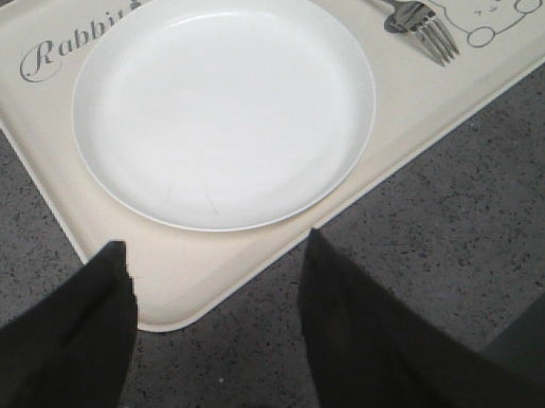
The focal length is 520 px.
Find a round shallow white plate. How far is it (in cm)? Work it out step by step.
Pixel: (224, 98)
Endpoints: (73, 107), (374, 107)
Size in the image = 374 - 73 = 301 px
Real size ≈ 18.2 cm
Depth = focal length · real size / size in the image = 520 · 18.2 / 301 = 31.4 cm
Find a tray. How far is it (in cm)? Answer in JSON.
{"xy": [24, 51], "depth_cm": 36.8}
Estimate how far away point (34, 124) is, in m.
0.336
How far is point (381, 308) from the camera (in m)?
0.087
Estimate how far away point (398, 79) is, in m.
0.331
